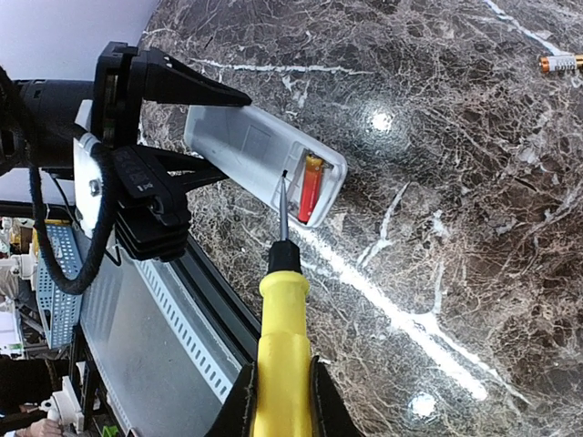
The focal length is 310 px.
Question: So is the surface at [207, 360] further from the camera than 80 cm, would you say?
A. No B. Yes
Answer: A.

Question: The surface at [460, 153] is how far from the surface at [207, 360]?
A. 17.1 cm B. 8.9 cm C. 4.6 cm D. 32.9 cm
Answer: D.

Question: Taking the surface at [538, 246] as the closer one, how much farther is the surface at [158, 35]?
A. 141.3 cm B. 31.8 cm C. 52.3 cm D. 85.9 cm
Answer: B.

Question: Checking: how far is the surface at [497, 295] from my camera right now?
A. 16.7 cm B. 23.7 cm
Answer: A.

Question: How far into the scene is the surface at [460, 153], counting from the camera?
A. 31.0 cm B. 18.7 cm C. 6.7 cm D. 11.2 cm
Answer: B.

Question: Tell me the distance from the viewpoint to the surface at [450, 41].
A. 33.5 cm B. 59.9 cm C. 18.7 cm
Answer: C.

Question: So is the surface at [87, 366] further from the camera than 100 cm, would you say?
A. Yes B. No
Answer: B.

